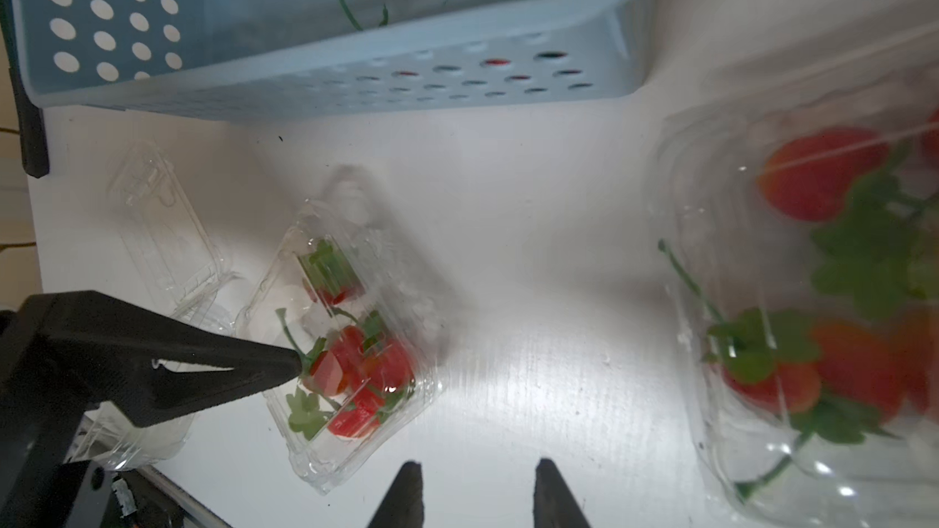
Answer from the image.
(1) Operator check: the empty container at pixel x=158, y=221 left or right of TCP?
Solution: left
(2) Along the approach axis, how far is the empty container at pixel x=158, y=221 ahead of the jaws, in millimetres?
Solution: 211
